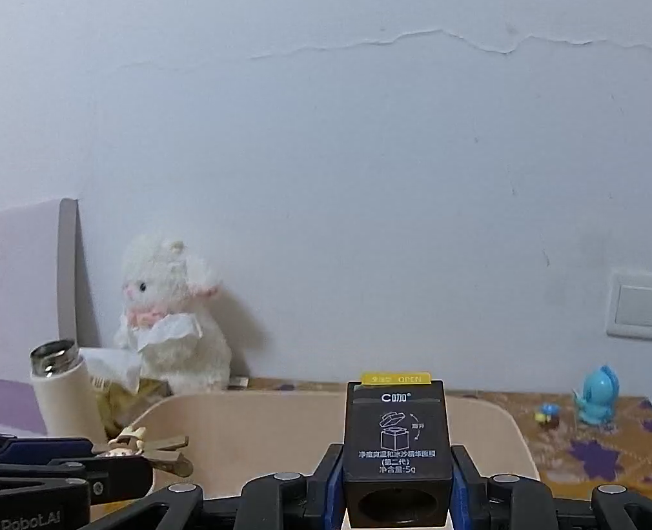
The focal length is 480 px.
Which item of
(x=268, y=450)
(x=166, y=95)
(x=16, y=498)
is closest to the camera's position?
(x=16, y=498)

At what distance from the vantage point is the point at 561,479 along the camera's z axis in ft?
1.31

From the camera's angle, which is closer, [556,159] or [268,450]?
[268,450]

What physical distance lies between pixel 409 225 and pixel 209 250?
0.28 metres

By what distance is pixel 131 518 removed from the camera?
76 mm

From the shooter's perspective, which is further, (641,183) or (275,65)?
(275,65)

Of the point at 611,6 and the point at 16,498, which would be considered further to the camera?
the point at 611,6

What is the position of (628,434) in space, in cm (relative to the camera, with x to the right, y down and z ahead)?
(34.9, 18.8, 45.4)

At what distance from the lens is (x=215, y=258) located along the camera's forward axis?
66.4 centimetres

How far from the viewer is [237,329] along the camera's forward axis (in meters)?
0.68

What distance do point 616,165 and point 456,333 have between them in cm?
29.7

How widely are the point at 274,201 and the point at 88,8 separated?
0.47 metres

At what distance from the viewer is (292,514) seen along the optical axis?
0.296 feet

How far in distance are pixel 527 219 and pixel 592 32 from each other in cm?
25.5

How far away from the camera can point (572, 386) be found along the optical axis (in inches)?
22.32

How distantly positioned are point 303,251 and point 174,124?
260mm

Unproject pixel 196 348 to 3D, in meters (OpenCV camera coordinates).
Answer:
(-0.164, 0.100, 0.585)

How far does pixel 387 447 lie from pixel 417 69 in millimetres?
516

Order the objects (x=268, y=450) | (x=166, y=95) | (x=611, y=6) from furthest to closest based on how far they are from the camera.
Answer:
(x=166, y=95) > (x=611, y=6) > (x=268, y=450)

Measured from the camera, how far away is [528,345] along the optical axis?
0.57m

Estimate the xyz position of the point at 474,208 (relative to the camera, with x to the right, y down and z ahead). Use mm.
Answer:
(175, -70, 557)

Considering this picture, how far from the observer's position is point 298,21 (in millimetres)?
562

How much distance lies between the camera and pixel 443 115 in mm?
544
